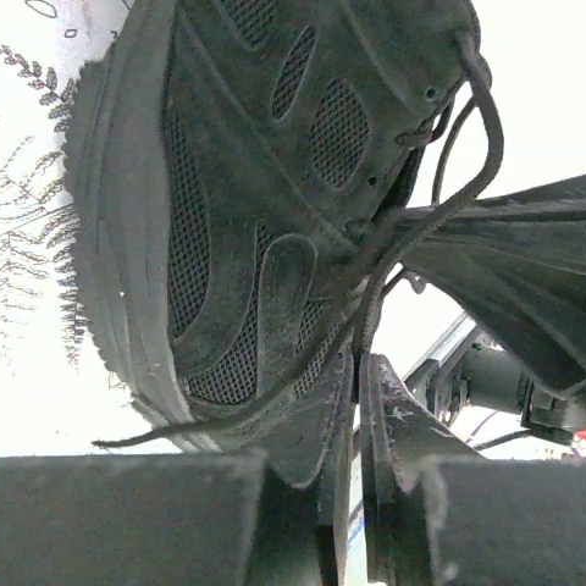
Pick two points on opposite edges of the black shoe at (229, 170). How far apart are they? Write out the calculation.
True size ~ 9.9 cm
Endpoints: (76, 101), (373, 236)
Size in the image = sqrt((373 - 76)**2 + (236 - 101)**2) = 326 px
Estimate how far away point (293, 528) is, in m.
0.047
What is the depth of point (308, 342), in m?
0.168
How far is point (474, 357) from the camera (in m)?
0.545
